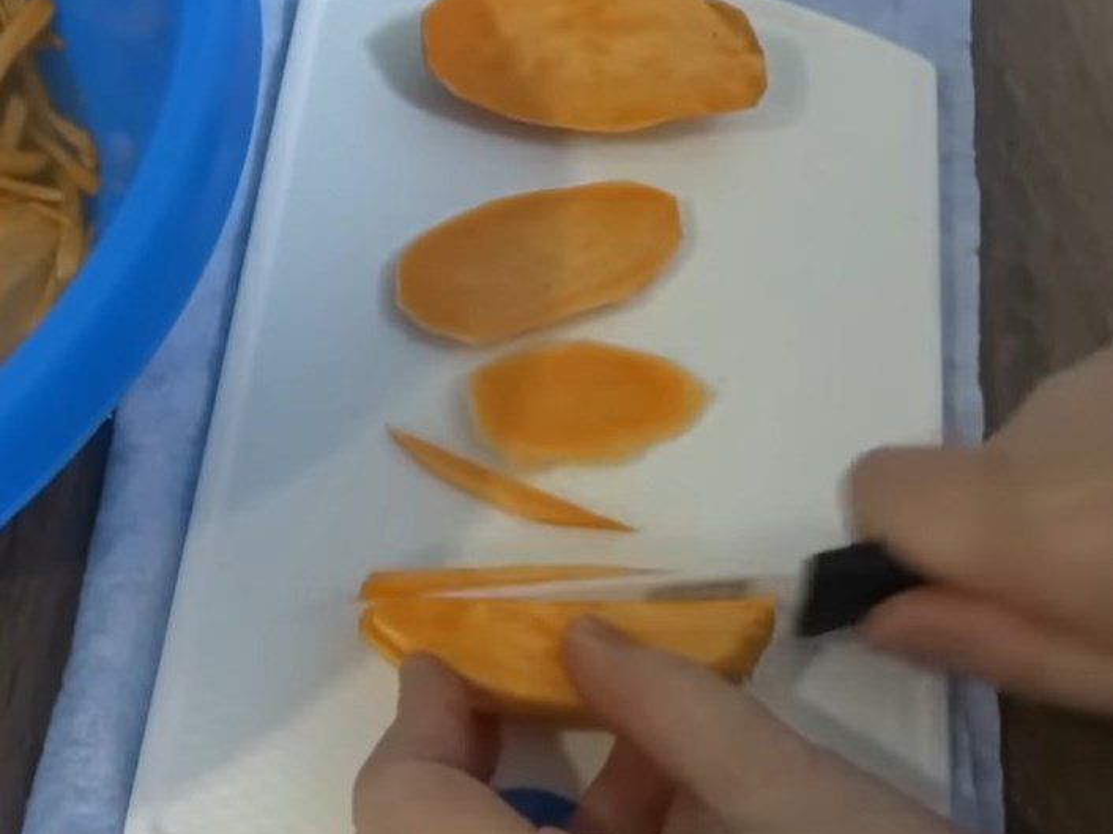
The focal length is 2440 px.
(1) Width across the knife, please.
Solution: 2.0 centimeters
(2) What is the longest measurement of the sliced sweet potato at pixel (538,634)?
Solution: 12.0 centimeters
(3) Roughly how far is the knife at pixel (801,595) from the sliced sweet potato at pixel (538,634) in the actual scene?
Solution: 8.0 centimeters
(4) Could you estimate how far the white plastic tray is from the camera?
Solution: 81.5 centimeters
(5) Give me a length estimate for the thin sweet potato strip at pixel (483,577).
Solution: 9.0 centimeters
